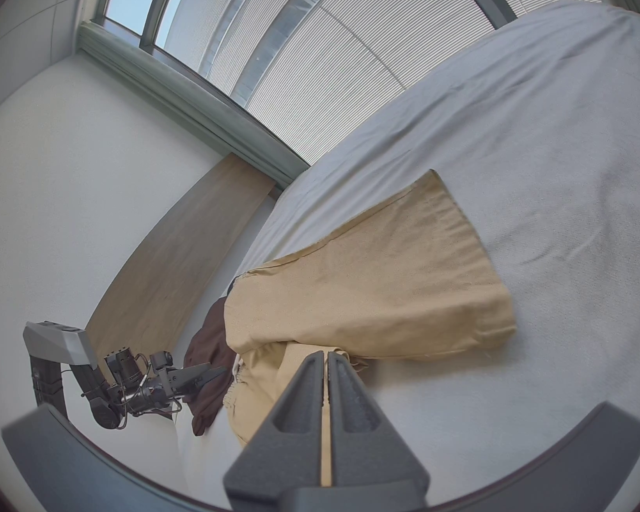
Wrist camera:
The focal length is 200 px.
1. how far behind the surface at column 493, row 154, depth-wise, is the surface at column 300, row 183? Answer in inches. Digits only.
34.9
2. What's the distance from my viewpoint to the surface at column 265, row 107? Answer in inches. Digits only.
41.8
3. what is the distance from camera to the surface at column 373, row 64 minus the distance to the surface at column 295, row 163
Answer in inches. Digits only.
-19.2
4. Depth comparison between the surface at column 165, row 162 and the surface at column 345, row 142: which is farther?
surface at column 165, row 162
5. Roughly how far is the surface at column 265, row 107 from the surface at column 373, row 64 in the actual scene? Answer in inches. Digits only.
27.3
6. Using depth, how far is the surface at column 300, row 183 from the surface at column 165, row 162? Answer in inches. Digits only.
34.5
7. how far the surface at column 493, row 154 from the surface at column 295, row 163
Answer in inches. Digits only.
48.1
